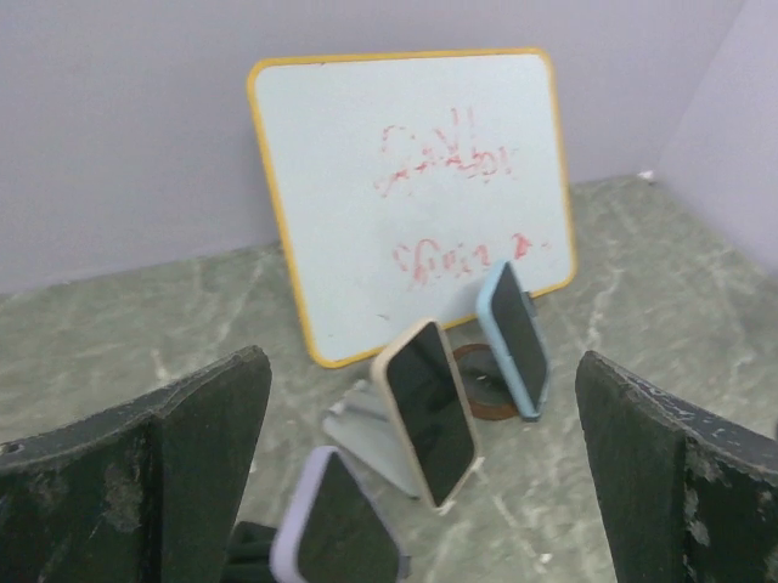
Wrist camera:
Reading the photo right to left like a line of Arabic text, do you come to the phone at column 506, row 318 after or before the photo's centre?
before
Should a centred tool travel towards or away from the left side of the frame to grab the phone at column 506, row 318?
away from
